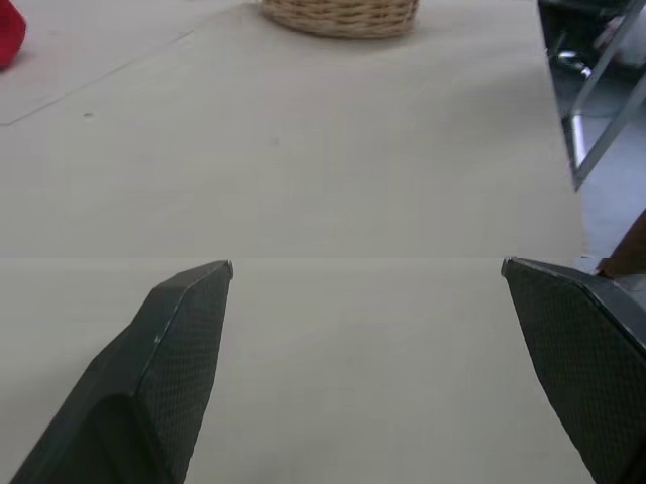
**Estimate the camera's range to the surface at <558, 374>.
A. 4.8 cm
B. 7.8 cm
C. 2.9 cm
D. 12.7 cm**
B.

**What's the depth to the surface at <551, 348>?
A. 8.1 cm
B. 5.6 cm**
A.

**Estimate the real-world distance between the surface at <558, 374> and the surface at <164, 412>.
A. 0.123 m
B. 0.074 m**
B.

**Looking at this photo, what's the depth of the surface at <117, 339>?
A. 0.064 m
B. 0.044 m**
A.

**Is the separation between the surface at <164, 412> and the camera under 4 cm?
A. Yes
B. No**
B.

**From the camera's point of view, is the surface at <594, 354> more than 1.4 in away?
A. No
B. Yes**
B.

